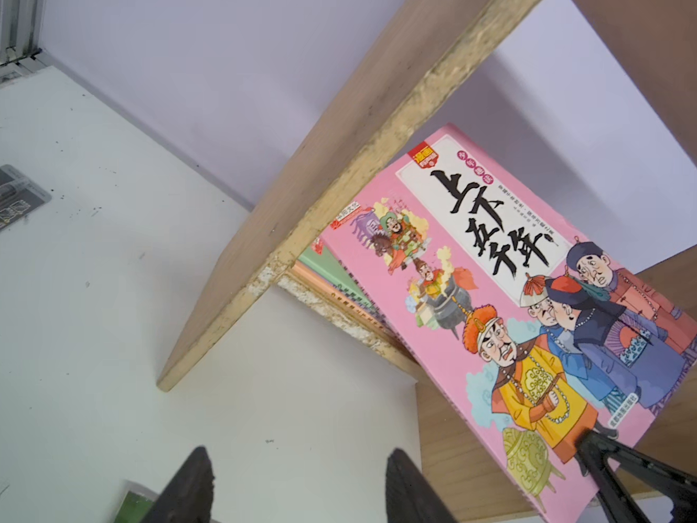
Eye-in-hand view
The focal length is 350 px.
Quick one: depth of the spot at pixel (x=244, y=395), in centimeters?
39.2 cm.
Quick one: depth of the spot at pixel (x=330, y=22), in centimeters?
43.8 cm.
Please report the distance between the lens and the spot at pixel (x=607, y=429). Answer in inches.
10.3 in.
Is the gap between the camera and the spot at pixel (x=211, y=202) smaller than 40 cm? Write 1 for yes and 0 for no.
0
